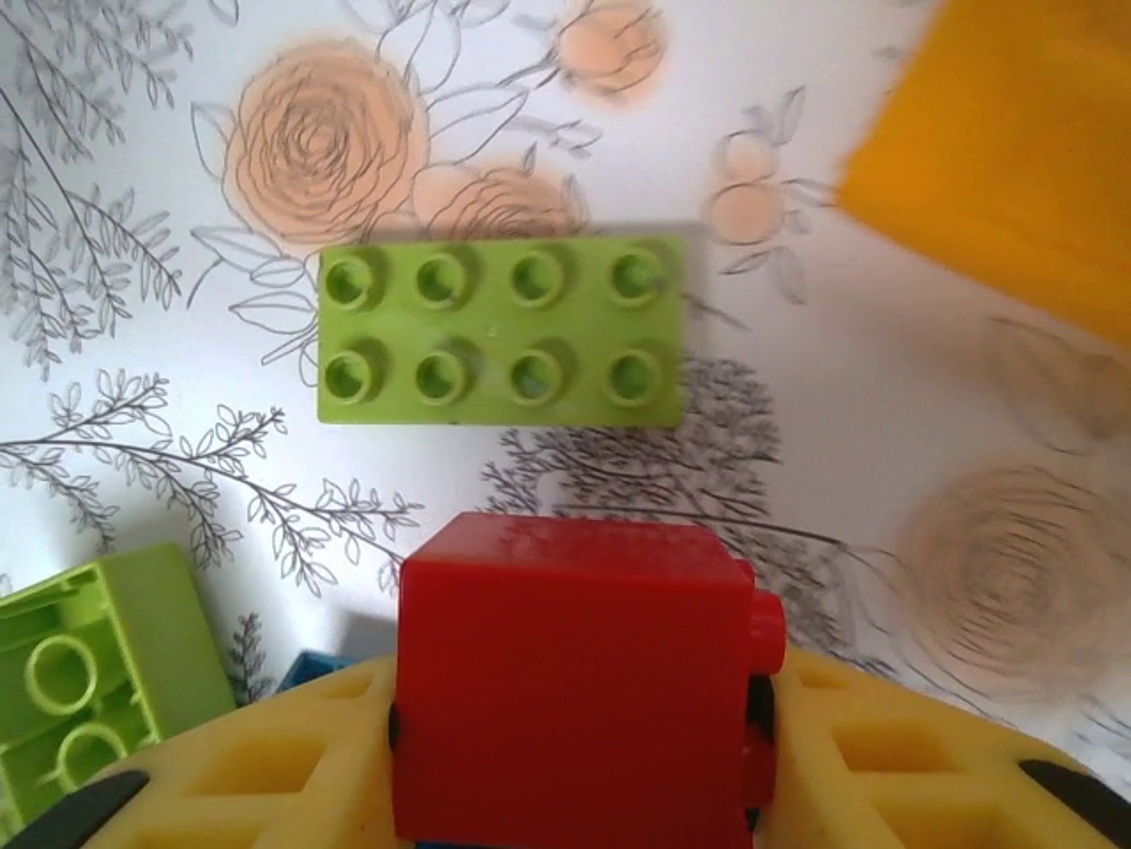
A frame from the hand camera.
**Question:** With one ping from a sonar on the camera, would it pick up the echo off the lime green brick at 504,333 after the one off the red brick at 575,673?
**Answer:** yes

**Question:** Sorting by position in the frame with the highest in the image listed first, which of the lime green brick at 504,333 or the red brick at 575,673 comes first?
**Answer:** the lime green brick

